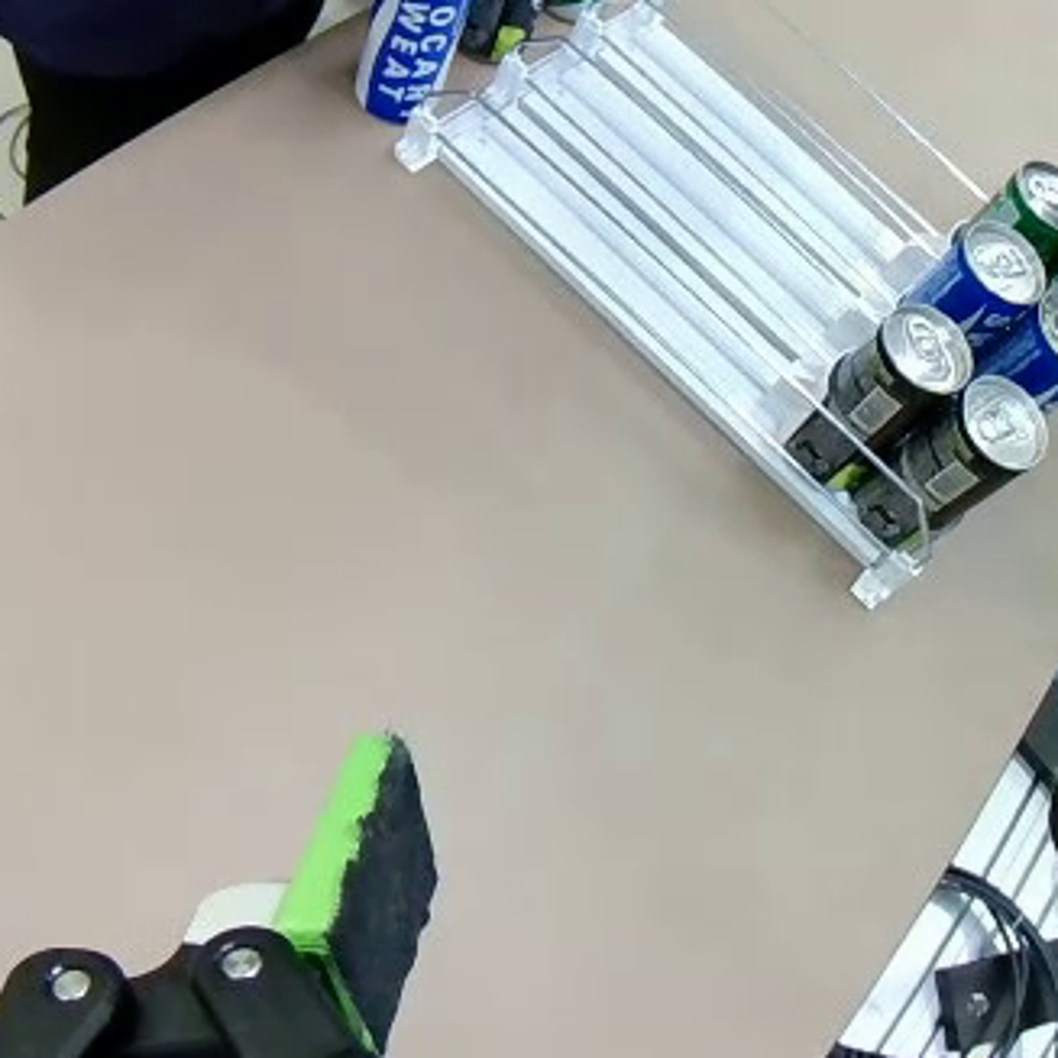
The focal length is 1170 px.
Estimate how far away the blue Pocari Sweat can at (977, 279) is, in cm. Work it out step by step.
Real span ≈ 5.3 cm
Edge pixels: (945, 255), (1025, 316)
Span in the image = √((1025 - 945)² + (316 - 255)²) = 101 px
Distance = focal length · real span / span in the image = 1170 · 5.3 / 101 = 61.4 cm
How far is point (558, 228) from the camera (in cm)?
67.1
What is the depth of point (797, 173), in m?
0.766
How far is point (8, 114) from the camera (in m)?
1.575
